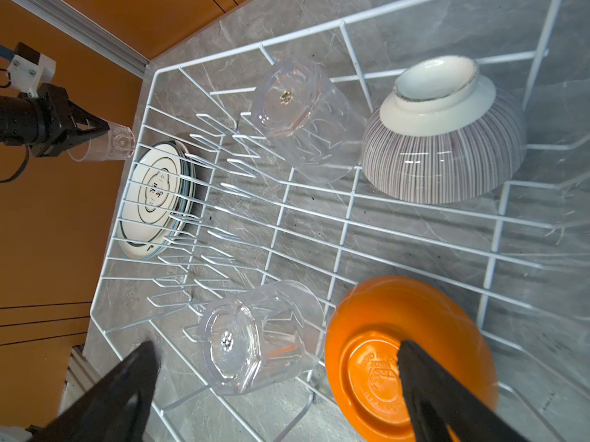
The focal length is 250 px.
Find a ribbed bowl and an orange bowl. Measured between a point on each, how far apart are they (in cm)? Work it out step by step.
Ribbed bowl: at (444, 168), depth ≈ 16.4 cm
Orange bowl: at (392, 309), depth ≈ 16.8 cm
Offset across the image ≈ 9.3 cm
Depth offset = 16.8 - 16.4 = 0.4 cm
Distance = √(offset across the image² + depth offset²) = √(9.3² + 0.4²) = 9.3 cm
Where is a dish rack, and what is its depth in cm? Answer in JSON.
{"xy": [214, 262], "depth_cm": 37.6}
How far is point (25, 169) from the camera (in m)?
0.560
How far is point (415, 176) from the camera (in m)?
0.175
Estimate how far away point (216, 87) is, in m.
0.470
